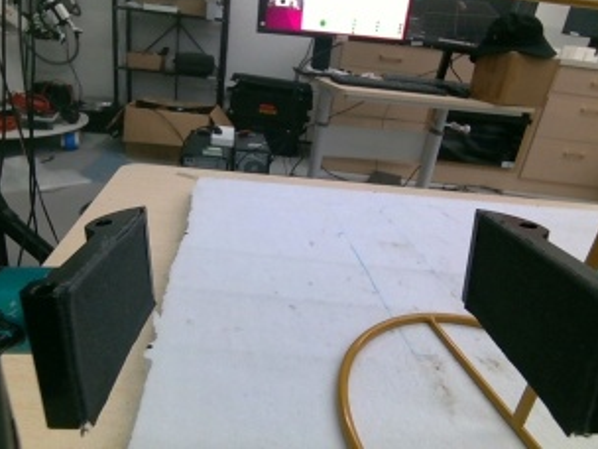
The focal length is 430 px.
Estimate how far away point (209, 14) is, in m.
2.976
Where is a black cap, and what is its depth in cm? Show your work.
Position in the image: (514, 30)
Edge pixels: (512, 14), (513, 50)
Apparent span = sqrt((513 - 512)^2 + (50 - 14)^2) = 36 px
True span ≈ 13.4 cm
Depth = focal length * true span / apparent span = 430 * 13.4 / 36 = 160.1 cm
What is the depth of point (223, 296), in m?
0.267
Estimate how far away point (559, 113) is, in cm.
272.1
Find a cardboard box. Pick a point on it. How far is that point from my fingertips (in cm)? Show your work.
Where the fingertips would meet: pixel (304, 241), depth ≈ 11.4 cm
Cardboard box: pixel (512, 75), depth ≈ 153.7 cm
Forward = object depth - fingertip depth = 153.7 - 11.4 = 142.3 cm
Right of the fingertips ≈ 87.6 cm
Down from the fingertips ≈ -50.4 cm
Straight-line distance = sqrt(forward^2 + right^2 + down^2) = sqrt(142.3^2 + 87.6^2 + (-50.4)^2) = 174.5 cm
